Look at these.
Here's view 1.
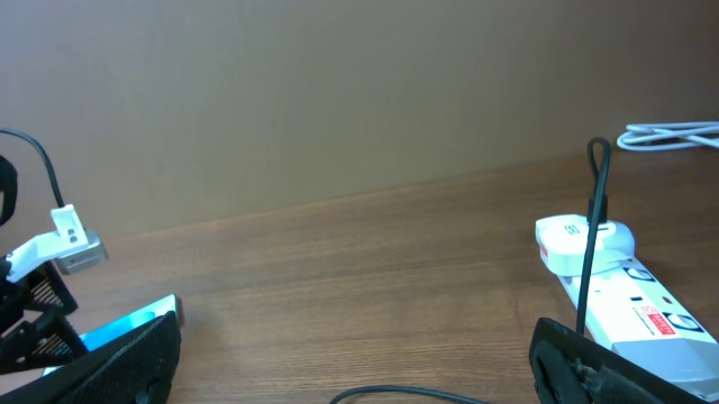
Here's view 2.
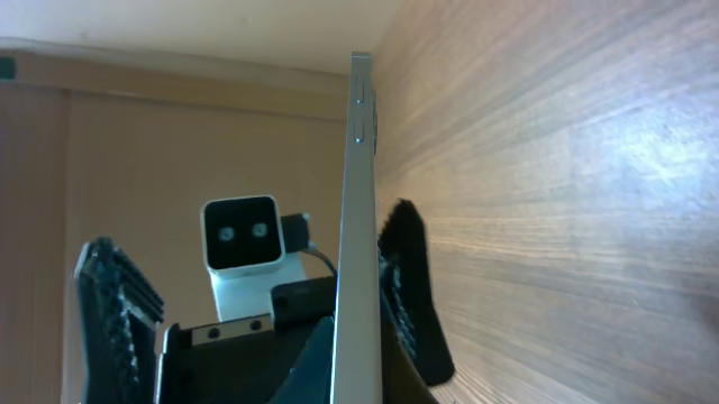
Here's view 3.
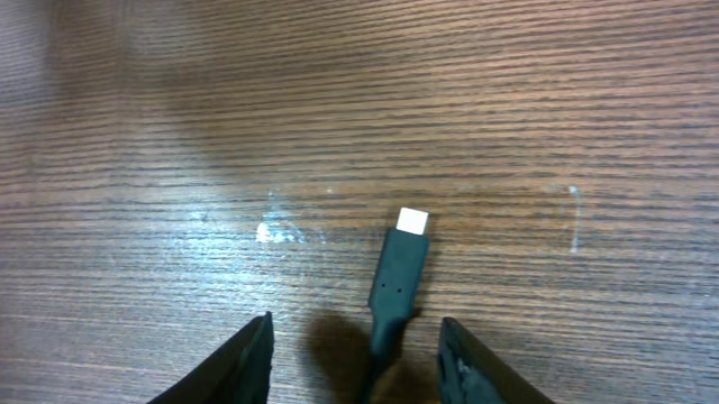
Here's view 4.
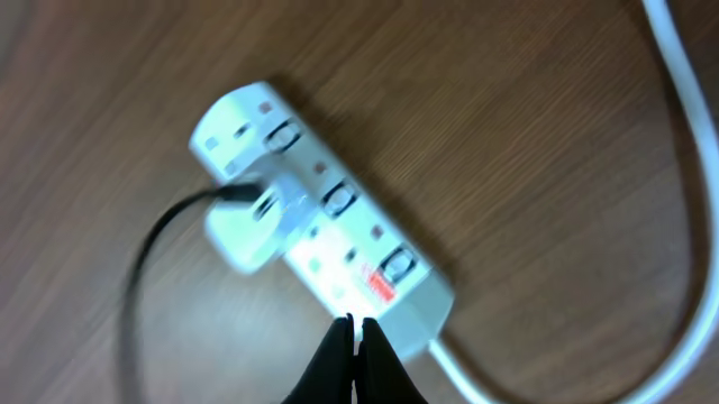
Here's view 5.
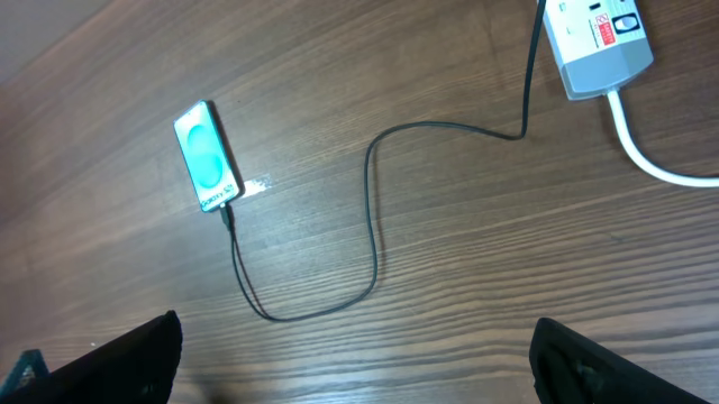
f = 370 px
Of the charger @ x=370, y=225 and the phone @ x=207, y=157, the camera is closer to the charger.
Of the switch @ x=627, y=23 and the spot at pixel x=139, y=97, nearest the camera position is the switch @ x=627, y=23.
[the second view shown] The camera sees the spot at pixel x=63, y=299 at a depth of seventy centimetres.
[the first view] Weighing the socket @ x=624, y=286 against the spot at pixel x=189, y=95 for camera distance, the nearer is the socket @ x=624, y=286.
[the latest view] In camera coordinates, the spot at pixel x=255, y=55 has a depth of forty-eight centimetres.
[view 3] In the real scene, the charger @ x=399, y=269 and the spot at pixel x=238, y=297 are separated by five centimetres, point to point.
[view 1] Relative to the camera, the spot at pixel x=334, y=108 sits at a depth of fifty-eight centimetres.
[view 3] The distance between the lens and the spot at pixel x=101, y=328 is twelve centimetres.
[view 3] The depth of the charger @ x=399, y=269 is ten centimetres.
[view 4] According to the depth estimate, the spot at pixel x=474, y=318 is twenty-three centimetres from the camera.
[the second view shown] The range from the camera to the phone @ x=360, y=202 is eight centimetres.
